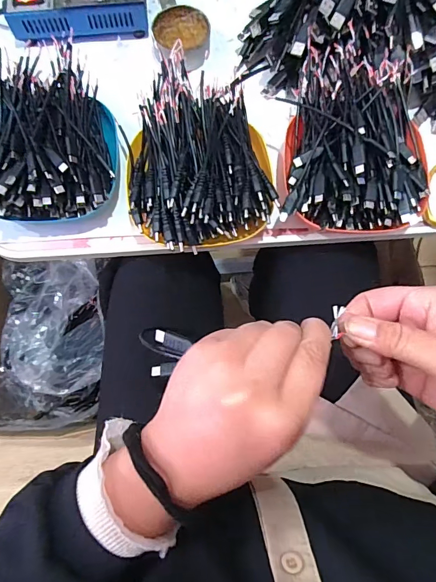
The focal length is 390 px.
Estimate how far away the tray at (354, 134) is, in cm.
38.6
